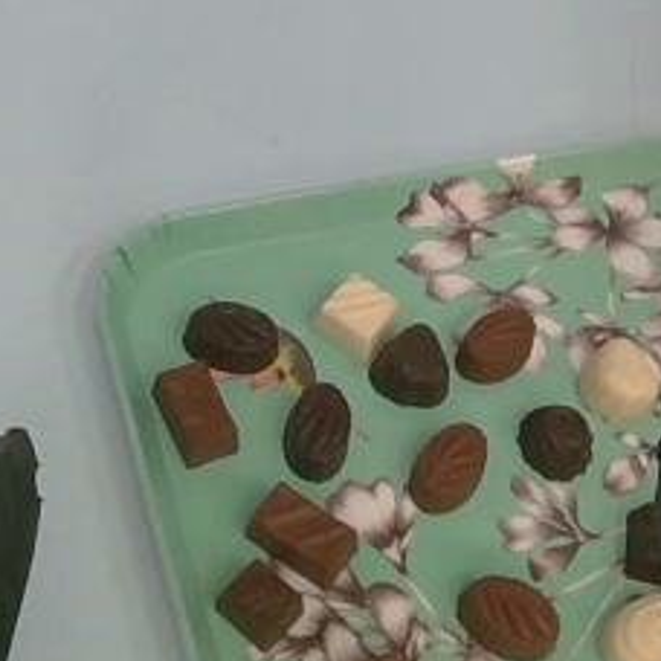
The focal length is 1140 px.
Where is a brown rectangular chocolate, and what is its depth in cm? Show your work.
Location: (294, 531)
Edge pixels: (258, 506), (345, 564)
Size in the image = sqrt((345 - 258)^2 + (564 - 506)^2) = 105 px
True size ≈ 3.5 cm
Depth = focal length * true size / size in the image = 1140 * 3.5 / 105 = 38.0 cm
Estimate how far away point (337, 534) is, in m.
0.386
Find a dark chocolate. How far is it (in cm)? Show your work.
Location: (410, 372)
Edge pixels: (392, 336), (427, 406)
Size in the image = sqrt((427 - 392)^2 + (406 - 336)^2) = 78 px
True size ≈ 3.0 cm
Depth = focal length * true size / size in the image = 1140 * 3.0 / 78 = 43.8 cm
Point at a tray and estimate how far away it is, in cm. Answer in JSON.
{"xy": [659, 242], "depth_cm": 50.2}
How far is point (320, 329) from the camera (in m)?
0.441
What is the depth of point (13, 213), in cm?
45.3
